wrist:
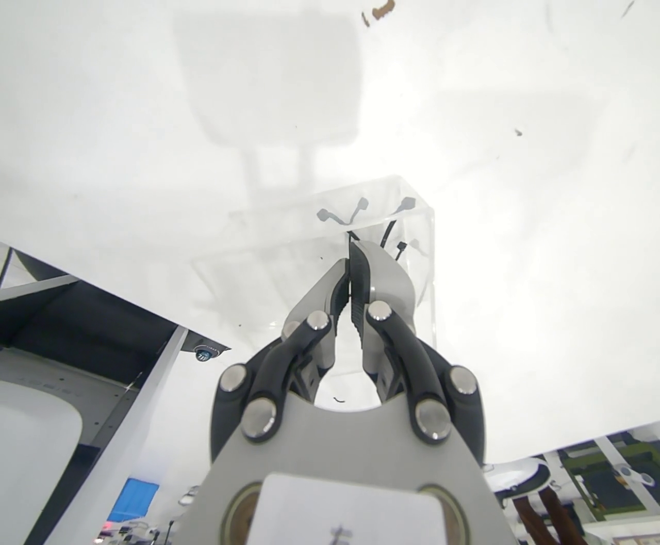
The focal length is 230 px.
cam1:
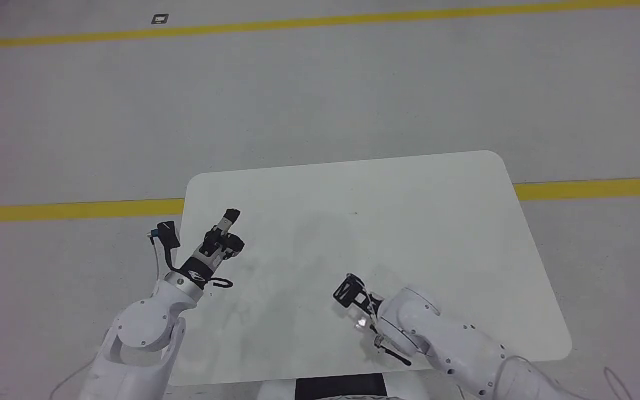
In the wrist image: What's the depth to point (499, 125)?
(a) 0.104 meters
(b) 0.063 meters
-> a
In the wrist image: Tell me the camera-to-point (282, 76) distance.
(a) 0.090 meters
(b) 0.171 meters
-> a
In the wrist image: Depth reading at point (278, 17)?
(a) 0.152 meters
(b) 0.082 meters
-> b
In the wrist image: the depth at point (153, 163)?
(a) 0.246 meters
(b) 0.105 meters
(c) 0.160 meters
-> b
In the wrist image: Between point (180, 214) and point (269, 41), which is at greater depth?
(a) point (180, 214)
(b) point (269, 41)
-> a
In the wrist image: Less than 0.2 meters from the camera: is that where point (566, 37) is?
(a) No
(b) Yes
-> b
